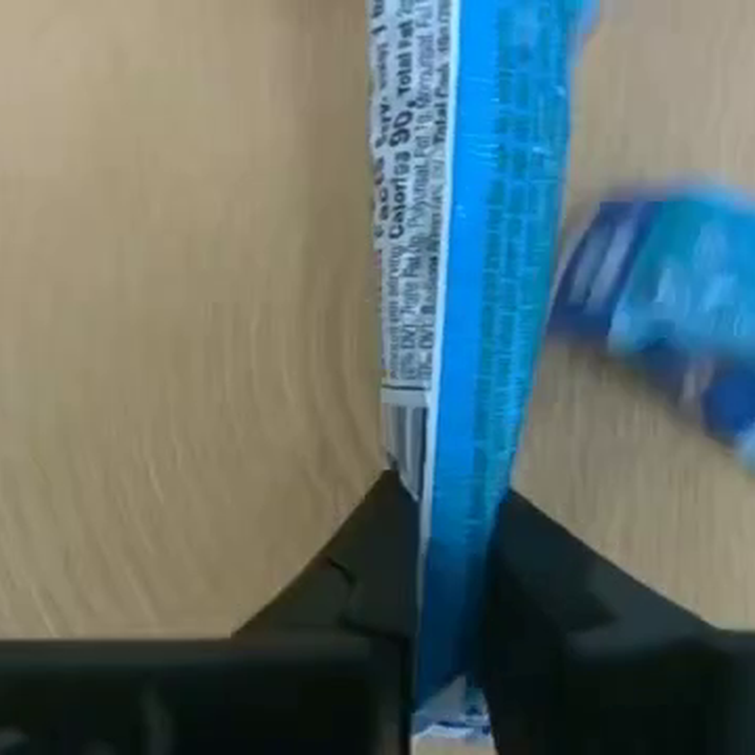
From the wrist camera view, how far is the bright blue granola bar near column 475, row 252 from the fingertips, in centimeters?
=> 4.5 centimeters
